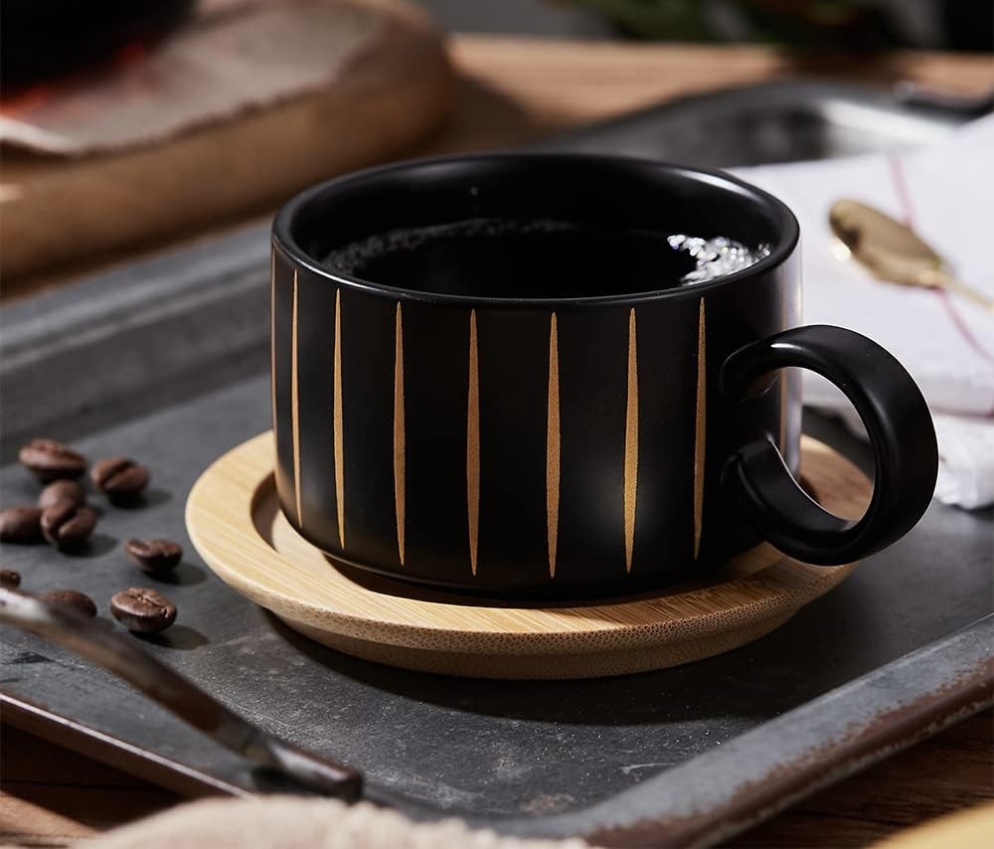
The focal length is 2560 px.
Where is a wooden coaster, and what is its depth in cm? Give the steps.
Position in the image: (494, 627)
Opposite edges: (211, 568), (837, 583)
Size in pixels = sqrt((837 - 211)^2 + (583 - 568)^2) = 626 px
Actual size: about 10.6 cm
Depth = focal length * actual size / size in pixels = 2560 * 10.6 / 626 = 43.3 cm
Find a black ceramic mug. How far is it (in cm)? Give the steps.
Position in the image: (561, 378)
Opposite edges: (272, 333), (933, 437)
Size in pixels = sqrt((933 - 272)^2 + (437 - 333)^2) = 669 px
Actual size: about 11.2 cm
Depth = focal length * actual size / size in pixels = 2560 * 11.2 / 669 = 42.9 cm
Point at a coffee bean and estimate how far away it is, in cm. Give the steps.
Position in the image: (52, 460)
Opposite edges: (18, 453), (85, 467)
Size in pixels = sqrt((85 - 18)^2 + (467 - 453)^2) = 68 px
Actual size: about 1.4 cm
Depth = focal length * actual size / size in pixels = 2560 * 1.4 / 68 = 52.7 cm
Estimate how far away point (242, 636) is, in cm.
45.0
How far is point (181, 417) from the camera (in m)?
0.553
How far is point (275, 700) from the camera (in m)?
0.429
